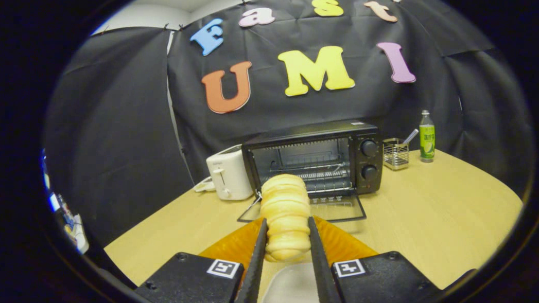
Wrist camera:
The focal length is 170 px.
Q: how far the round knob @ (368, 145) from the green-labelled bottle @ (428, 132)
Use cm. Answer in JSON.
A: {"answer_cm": 34}
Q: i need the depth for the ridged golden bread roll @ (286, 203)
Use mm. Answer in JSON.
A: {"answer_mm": 139}
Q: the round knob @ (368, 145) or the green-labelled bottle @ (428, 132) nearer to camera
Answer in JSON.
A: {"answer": "round knob"}
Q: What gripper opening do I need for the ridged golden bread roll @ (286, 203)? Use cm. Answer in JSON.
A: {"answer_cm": 4}
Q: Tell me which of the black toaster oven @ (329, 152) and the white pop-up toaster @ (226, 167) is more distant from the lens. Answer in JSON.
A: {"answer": "black toaster oven"}
